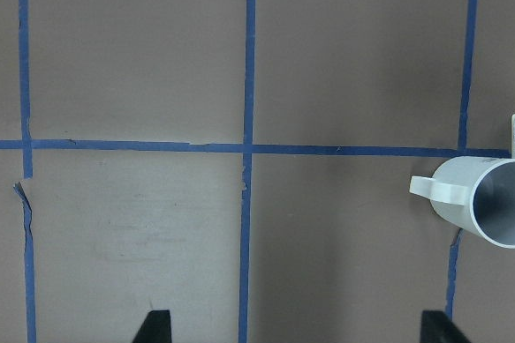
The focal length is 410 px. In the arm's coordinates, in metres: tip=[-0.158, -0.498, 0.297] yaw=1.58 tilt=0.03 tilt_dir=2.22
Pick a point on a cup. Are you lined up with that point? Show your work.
Cup: at (497, 200)
Spot straight below the gripper: (265, 202)
Gap right in the image ≈ 0.253 m
Gap up in the image ≈ 0.003 m
Image right, in the arm's axes = (cos(yaw), sin(yaw)) = (cos(1.58), sin(1.58)) = (-0.009, 1.000)
Image up, in the arm's axes = (-sin(yaw), cos(yaw)) = (-1.000, -0.009)
Move = gap right · image right + gap up · image up = 0.253 · (-0.009, 1.000) + 0.003 · (-1.000, -0.009) = (-0.005, 0.253) m
New position = tip + move = (-0.158, -0.498) + (-0.005, 0.253) = (-0.163, -0.245) m
Distance to move = √((-0.005)² + 0.253²) = 0.253 m
Lined up (within 0.02 m)? 0.253 ≥ 0.02, so no
